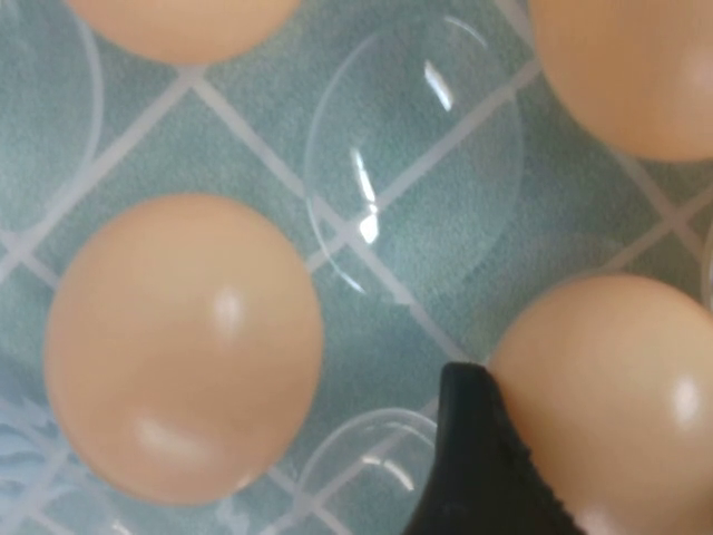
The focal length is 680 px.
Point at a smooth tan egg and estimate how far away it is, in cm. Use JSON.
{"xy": [184, 342], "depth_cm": 9.7}
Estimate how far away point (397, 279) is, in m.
0.136
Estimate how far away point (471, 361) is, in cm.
14.1
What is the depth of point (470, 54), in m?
0.120
